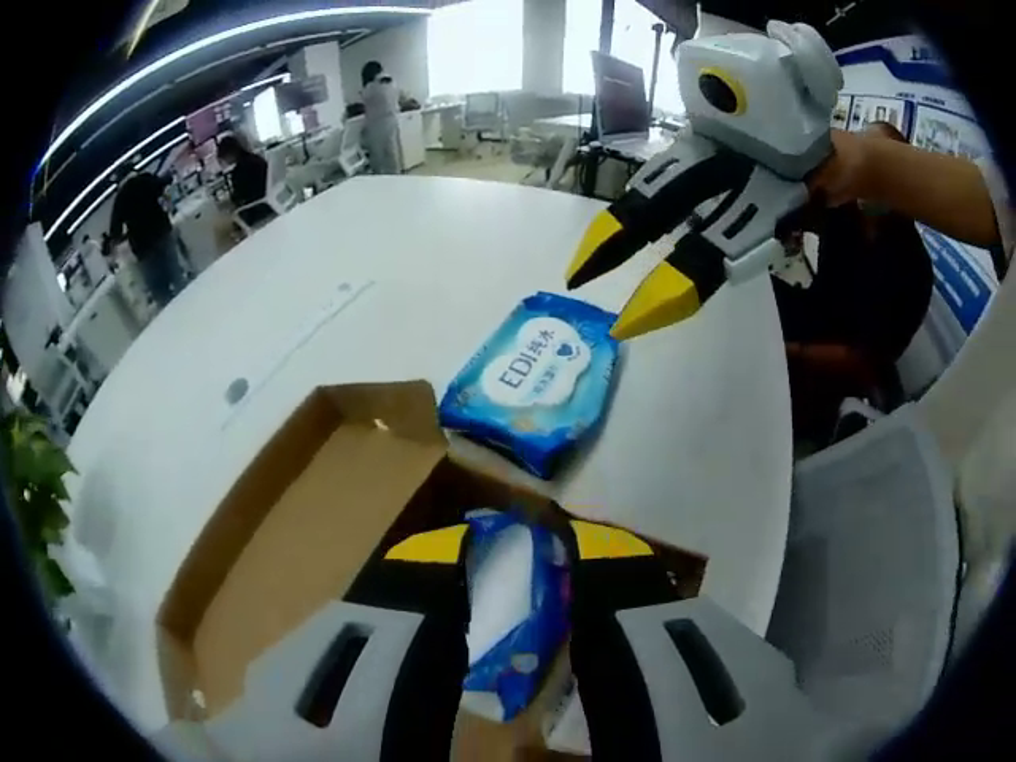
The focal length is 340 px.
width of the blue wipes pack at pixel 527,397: 113mm
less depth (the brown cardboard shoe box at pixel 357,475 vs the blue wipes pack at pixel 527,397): The brown cardboard shoe box
